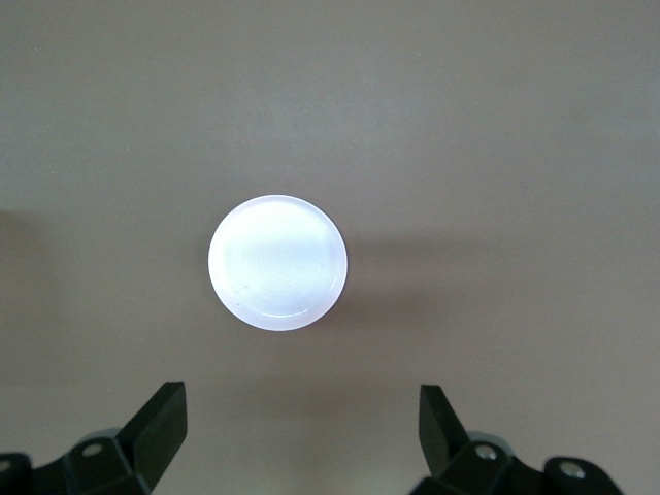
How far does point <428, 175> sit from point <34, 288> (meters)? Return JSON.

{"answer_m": 0.570}

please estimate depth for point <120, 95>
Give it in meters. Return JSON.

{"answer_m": 0.516}

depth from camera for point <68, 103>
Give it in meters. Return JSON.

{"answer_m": 0.518}

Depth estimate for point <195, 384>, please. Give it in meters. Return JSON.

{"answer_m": 0.581}

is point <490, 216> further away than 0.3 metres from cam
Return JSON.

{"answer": true}

